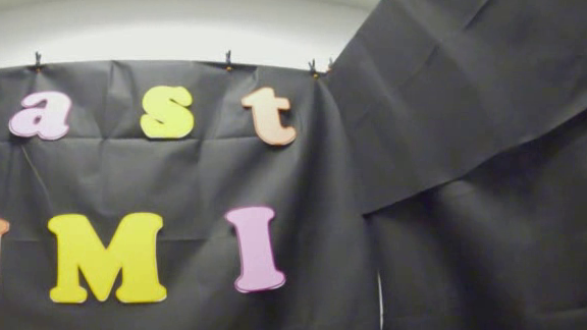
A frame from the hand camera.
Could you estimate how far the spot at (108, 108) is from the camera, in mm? 1008
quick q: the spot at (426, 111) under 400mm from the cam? no
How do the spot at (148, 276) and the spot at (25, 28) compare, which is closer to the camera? spot at (148, 276)
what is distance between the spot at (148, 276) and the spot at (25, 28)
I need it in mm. 1831
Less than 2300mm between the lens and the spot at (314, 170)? yes
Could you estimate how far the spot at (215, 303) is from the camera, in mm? 862
